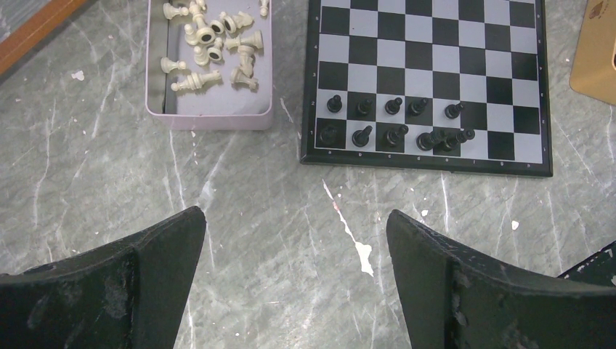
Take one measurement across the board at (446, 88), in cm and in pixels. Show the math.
Physical size ≈ 28.0 cm
Edges: (304, 88), (548, 88)
Size in the image = 548 - 304 = 244 px
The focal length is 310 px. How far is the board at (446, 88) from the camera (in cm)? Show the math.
Depth = focal length * physical size / size in the image = 310 * 28.0 / 244 = 35.6 cm
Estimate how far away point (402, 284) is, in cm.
12.4
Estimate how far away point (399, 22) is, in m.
0.349
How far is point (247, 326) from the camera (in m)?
0.313
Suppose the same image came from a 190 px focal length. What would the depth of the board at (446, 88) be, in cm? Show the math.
Depth = focal length * physical size / size in the image = 190 * 28.0 / 244 = 21.8 cm
